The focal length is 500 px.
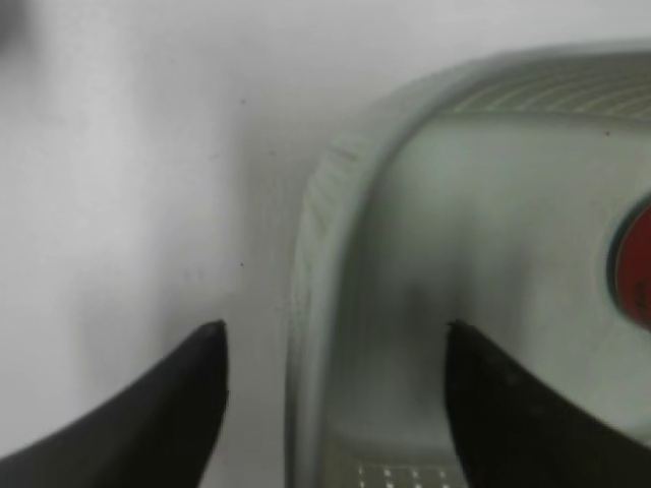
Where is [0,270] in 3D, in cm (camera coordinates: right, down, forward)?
(-9.4, 1.3, 14.6)

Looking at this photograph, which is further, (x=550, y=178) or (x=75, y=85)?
(x=550, y=178)

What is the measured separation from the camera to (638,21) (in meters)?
0.174

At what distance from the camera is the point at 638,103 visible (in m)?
0.173

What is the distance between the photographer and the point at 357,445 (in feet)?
0.622

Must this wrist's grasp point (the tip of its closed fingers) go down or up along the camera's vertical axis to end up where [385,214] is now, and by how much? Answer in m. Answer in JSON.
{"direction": "up", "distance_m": 0.040}

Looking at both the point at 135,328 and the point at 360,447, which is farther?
the point at 360,447

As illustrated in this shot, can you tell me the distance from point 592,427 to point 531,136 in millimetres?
116

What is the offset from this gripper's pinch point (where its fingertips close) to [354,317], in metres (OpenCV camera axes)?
(0.008, -0.003, 0.061)

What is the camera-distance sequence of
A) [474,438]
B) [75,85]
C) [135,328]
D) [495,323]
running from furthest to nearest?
[495,323] → [135,328] → [75,85] → [474,438]

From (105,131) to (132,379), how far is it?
7.9 centimetres

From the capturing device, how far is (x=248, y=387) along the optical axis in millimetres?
175

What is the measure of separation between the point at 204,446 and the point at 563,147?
146mm

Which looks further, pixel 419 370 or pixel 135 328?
pixel 419 370

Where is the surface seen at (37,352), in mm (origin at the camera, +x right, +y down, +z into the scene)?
(-88, 38, 154)

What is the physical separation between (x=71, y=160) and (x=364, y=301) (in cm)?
10.4

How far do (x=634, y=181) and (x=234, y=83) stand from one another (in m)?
0.142

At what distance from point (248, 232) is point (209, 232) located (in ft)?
0.041

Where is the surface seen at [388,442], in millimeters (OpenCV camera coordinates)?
(24, 81, 190)

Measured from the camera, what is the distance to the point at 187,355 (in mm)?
98

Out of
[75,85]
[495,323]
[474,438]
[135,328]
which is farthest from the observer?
[495,323]

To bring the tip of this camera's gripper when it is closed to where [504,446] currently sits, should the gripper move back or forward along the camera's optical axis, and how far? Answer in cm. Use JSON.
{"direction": "back", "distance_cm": 3.3}

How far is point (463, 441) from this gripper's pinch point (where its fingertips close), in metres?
0.031

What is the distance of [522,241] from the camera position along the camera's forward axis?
180 mm

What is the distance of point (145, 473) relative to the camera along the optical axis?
7.3 centimetres

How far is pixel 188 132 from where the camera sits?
0.492ft

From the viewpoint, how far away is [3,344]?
0.497 feet
